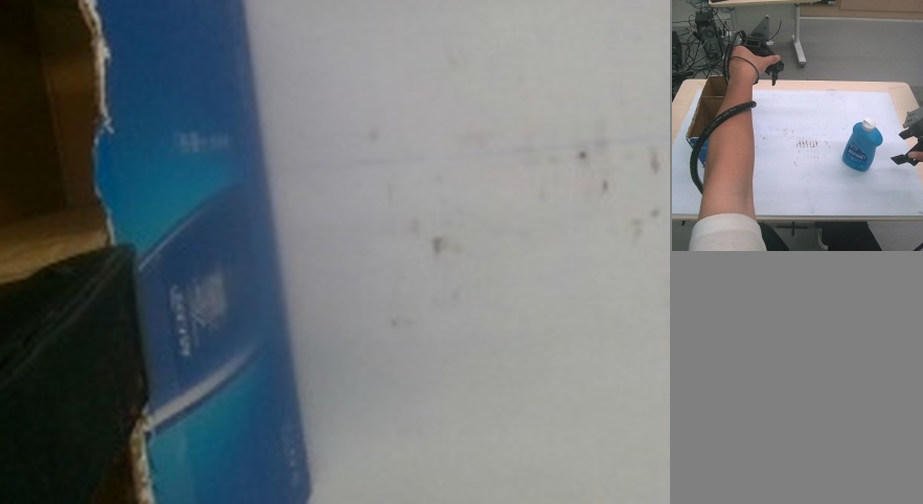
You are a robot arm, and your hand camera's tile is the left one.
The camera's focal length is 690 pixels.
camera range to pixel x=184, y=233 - 20.7 centimetres
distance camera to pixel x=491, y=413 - 32.7 centimetres
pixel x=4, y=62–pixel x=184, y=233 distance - 14.3 centimetres
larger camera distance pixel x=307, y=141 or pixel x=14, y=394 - pixel x=307, y=141
